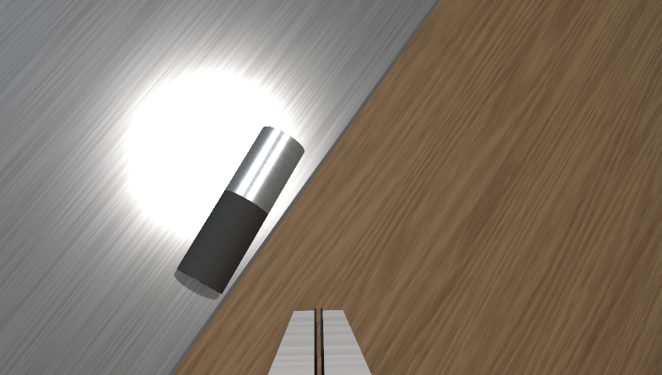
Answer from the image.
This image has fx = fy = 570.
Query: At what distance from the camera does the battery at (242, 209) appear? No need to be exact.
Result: 23 cm.
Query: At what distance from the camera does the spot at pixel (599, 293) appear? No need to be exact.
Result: 118 cm.
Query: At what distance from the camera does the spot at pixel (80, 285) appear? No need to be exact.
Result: 23 cm.
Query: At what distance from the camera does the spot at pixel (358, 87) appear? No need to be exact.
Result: 27 cm.
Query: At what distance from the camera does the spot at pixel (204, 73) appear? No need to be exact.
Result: 25 cm.
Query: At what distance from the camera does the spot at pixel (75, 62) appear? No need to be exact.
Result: 24 cm.
